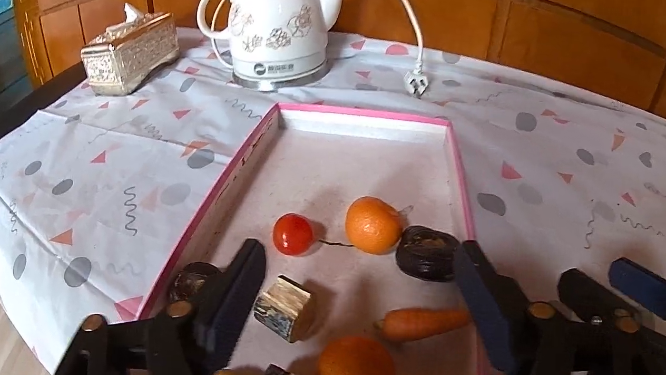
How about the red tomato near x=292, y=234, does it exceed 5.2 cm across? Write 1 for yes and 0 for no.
0
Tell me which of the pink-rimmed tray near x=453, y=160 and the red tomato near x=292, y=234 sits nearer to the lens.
The red tomato
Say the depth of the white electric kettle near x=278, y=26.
About 15.3 in
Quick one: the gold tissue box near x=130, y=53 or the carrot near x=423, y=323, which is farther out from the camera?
The gold tissue box
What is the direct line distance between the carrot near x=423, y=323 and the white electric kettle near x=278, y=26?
About 14.7 in
